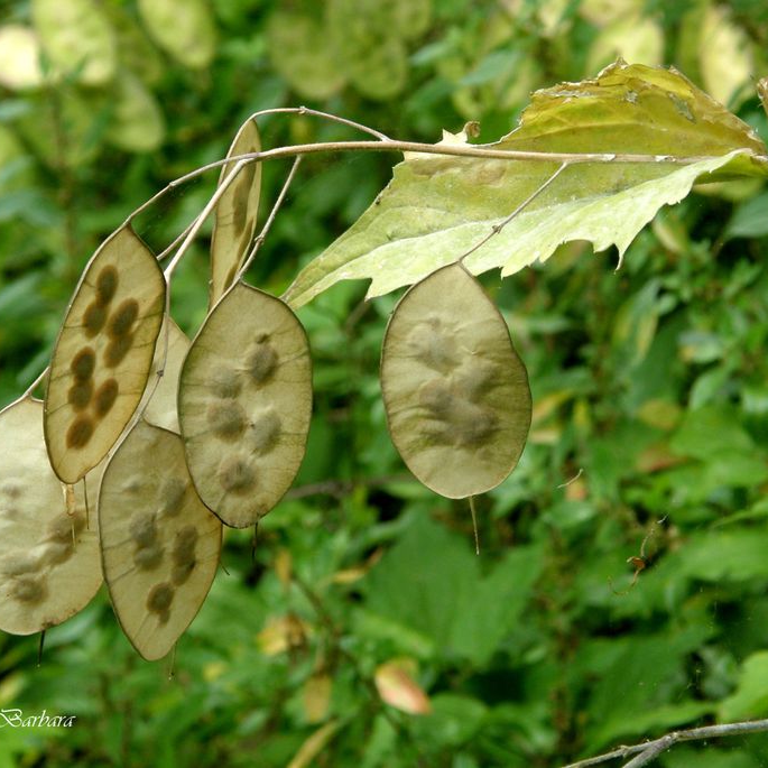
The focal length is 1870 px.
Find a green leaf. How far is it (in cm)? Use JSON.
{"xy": [556, 214], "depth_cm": 33.5}
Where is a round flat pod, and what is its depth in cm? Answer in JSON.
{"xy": [102, 354], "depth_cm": 32.3}
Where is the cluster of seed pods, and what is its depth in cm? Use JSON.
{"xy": [204, 433], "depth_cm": 31.6}
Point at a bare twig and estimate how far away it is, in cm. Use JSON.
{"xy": [427, 148], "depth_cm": 32.8}
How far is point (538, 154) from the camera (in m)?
0.330
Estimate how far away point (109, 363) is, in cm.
32.3
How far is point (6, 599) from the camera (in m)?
0.332
